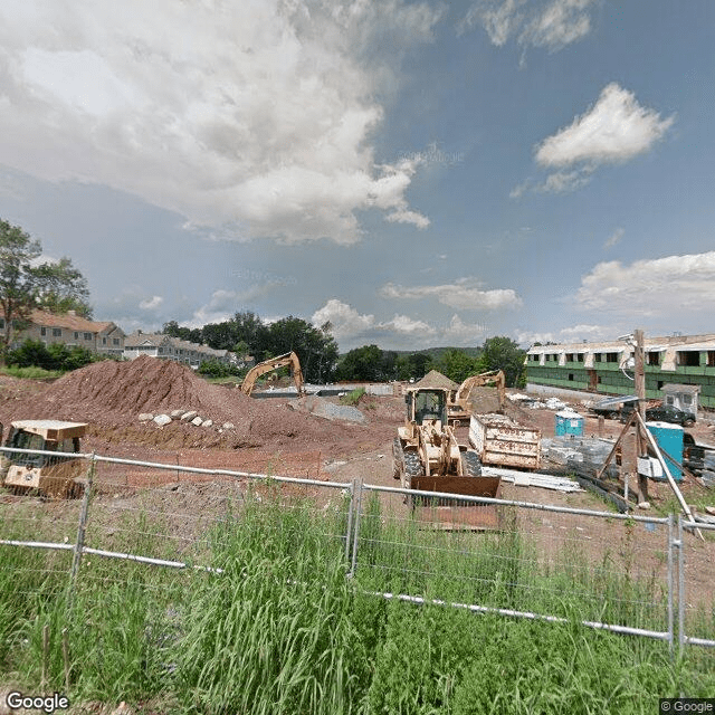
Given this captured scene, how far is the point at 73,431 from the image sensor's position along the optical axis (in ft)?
30.4

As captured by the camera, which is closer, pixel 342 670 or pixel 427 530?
pixel 342 670

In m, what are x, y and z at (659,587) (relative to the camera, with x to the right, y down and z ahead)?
(3.22, 2.45, 4.00)

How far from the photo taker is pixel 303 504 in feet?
14.4

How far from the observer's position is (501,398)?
30828mm

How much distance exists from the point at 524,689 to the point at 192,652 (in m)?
2.58

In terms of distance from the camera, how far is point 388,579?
4.06 m

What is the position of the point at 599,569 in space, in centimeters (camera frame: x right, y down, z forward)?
(261, 228, 404)

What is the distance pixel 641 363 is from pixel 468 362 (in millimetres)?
70747

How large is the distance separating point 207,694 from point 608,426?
29848 millimetres

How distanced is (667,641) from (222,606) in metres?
4.01

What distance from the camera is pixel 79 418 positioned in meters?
18.1

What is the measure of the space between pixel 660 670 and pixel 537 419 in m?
29.8

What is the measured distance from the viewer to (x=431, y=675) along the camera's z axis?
2949 mm

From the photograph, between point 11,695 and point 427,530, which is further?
point 427,530

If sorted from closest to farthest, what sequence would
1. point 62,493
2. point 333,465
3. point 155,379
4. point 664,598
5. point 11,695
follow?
point 11,695 → point 664,598 → point 62,493 → point 333,465 → point 155,379

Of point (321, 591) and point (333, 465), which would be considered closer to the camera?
point (321, 591)

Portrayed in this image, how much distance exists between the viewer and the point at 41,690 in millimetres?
2938

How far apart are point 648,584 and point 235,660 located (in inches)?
158

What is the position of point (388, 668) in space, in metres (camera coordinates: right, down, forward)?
(0.23, 2.37, 2.85)

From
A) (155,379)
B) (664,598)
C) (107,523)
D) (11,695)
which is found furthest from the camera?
(155,379)

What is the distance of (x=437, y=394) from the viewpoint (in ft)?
46.4

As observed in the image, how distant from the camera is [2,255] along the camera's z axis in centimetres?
4306
